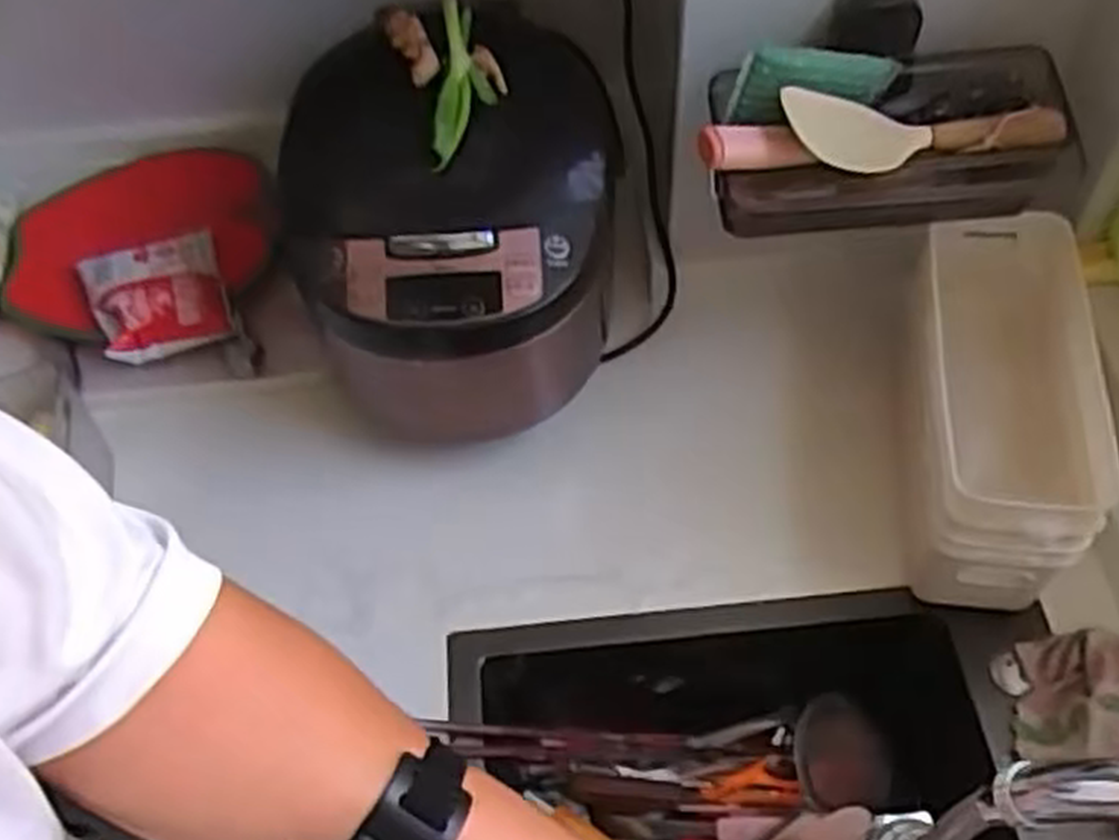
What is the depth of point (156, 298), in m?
0.930
